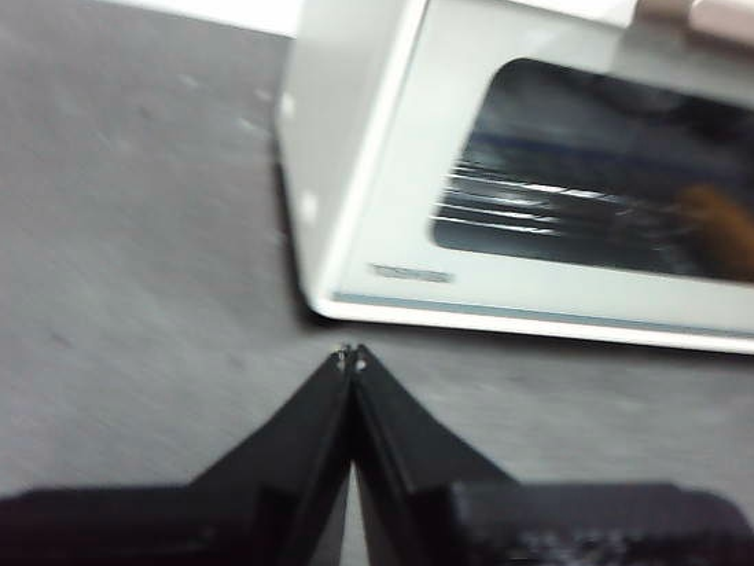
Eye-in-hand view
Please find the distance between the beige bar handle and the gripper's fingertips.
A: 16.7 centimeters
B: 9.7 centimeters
A
